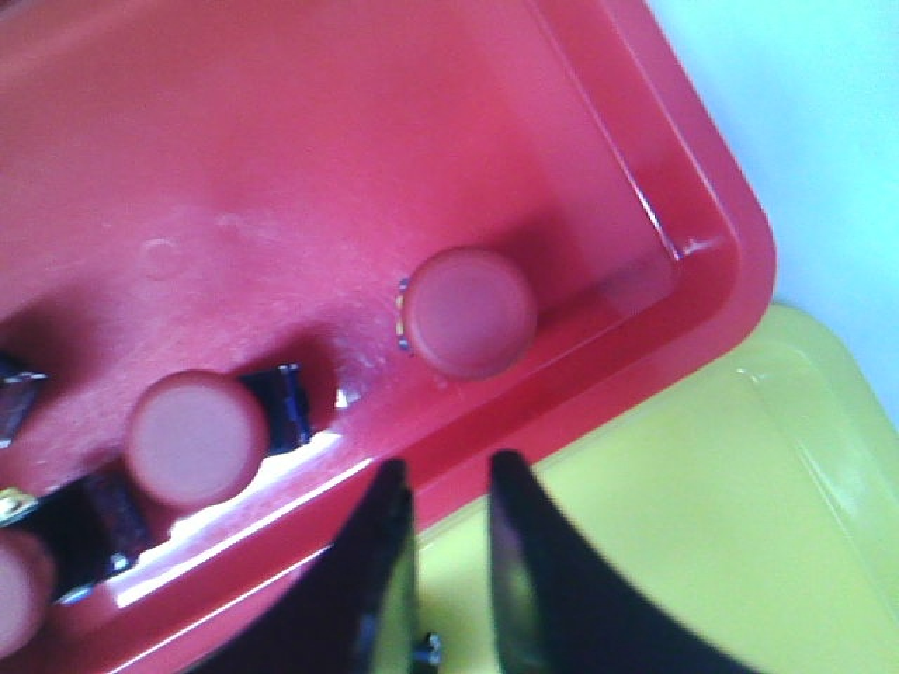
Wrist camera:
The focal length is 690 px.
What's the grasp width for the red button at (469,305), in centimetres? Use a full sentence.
The real-world width of the red button at (469,305) is close to 3.7 centimetres.

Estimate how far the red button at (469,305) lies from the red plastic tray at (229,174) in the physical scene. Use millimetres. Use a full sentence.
distance from the red plastic tray at (229,174) to the red button at (469,305) is roughly 123 millimetres

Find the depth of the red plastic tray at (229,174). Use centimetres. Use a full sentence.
The distance from the camera to the red plastic tray at (229,174) is 25.9 centimetres.

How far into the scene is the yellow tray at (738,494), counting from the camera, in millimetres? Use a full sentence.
The depth of the yellow tray at (738,494) is 262 millimetres.

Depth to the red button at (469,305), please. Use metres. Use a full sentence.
In this image, the depth of the red button at (469,305) is roughly 0.187 metres.

